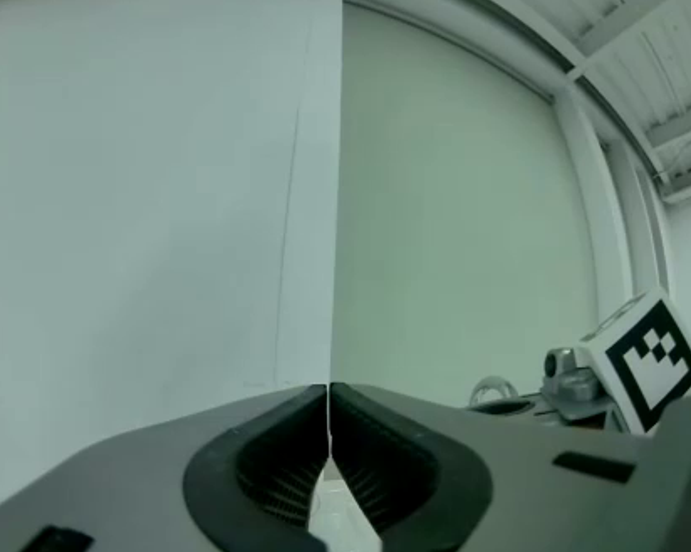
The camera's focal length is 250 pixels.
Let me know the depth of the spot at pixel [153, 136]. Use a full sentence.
From where the picture was taken, the spot at pixel [153, 136] is about 36.6 centimeters away.
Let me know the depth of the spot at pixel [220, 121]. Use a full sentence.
From where the picture was taken, the spot at pixel [220, 121] is about 41.2 centimeters away.
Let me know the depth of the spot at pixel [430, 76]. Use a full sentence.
From where the picture was taken, the spot at pixel [430, 76] is about 83.4 centimeters away.
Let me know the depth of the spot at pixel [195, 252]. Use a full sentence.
From where the picture was taken, the spot at pixel [195, 252] is about 37.2 centimeters away.
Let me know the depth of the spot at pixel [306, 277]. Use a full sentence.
From where the picture was taken, the spot at pixel [306, 277] is about 42.4 centimeters away.
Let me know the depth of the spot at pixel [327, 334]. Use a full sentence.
From where the picture was taken, the spot at pixel [327, 334] is about 42.1 centimeters away.
